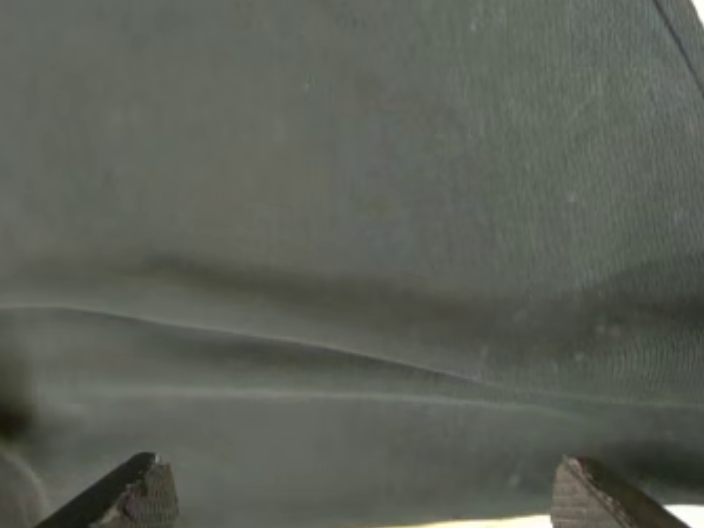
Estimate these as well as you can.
Q: lateral offset of the black cloth located at <314, 219> from the end effector's fingertips. In mm, please.
=> 21 left
How far does the hand have to reach forward to get level with the black cloth located at <314, 219> in mm?
=> 193
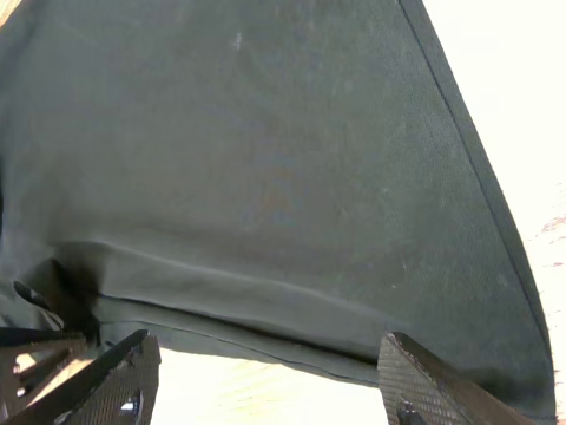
Q: lateral offset of the black cloth located at <232, 193> from the end effector's fingertips. In mm, please.
=> 28 left
How far does the hand have to reach forward to get level with the black cloth located at <232, 193> in mm?
=> 197
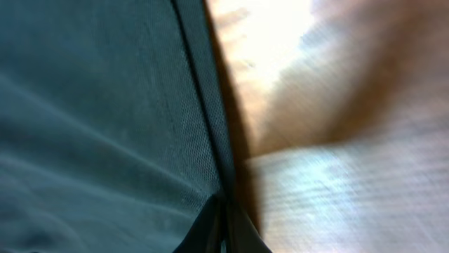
Q: lateral offset of the black cloth located at <116, 157> from the end effector's fingertips. In mm, please.
=> 73 left
How far does the hand have to reach forward to get level with the black cloth located at <116, 157> in mm?
=> 60
